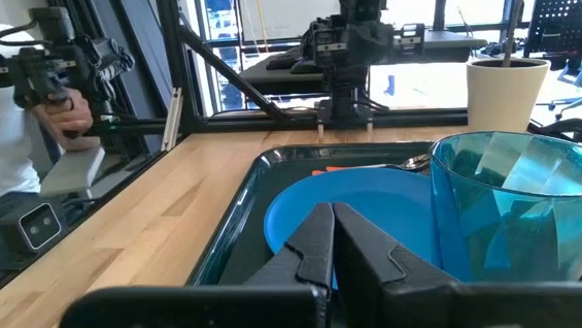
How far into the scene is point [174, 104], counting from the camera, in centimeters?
roughly 74.4 cm
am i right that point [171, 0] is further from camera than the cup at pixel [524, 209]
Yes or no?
yes
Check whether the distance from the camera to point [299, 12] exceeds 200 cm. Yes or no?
yes
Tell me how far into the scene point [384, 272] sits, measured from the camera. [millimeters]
roughly 62 mm
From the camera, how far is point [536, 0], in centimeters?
roughly 194.8 cm
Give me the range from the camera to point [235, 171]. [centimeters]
roughly 57.5 cm
